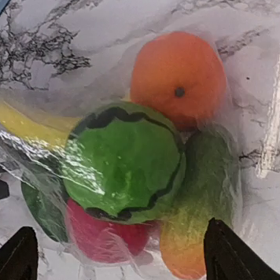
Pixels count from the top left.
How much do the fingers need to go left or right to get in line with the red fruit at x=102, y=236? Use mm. 10 mm left.
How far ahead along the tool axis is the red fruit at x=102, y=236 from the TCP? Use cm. Approximately 5.9 cm.
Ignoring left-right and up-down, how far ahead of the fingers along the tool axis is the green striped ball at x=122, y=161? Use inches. Approximately 2.1 in.
